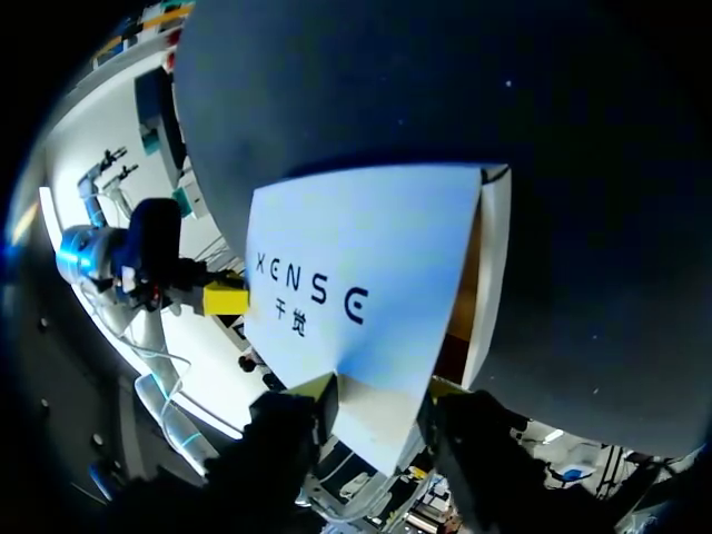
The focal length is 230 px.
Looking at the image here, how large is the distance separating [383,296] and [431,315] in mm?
22

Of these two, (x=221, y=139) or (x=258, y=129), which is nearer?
(x=258, y=129)

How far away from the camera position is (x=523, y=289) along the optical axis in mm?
117

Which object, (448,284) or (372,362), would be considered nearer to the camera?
(448,284)

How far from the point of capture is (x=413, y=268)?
0.269ft

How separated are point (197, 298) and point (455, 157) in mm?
204

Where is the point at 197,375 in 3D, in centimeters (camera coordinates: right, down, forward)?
(-235.9, 122.5, 232.3)

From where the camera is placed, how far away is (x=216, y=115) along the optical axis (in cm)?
21.7

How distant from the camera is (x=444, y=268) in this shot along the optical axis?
0.074 meters

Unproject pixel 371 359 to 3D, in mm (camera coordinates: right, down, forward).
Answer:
(0, 33, 98)

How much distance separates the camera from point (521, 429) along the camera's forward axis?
0.647 meters

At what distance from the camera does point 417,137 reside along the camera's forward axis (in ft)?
0.343

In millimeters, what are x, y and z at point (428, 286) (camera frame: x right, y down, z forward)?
(20, 1, 78)

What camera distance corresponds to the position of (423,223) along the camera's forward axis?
0.078m

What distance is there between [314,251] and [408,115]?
9.1 cm

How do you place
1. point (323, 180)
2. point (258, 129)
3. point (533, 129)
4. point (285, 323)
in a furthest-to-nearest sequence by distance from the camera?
1. point (258, 129)
2. point (285, 323)
3. point (323, 180)
4. point (533, 129)

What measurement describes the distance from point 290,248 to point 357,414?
0.339 ft

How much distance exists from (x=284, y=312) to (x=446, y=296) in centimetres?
11.1

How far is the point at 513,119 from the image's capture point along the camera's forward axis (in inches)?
2.67

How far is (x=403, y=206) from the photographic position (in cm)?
8.3

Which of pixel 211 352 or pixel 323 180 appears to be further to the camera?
pixel 211 352

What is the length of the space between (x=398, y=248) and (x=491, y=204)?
37 mm

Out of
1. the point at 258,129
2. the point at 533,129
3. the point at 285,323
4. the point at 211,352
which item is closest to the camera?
the point at 533,129
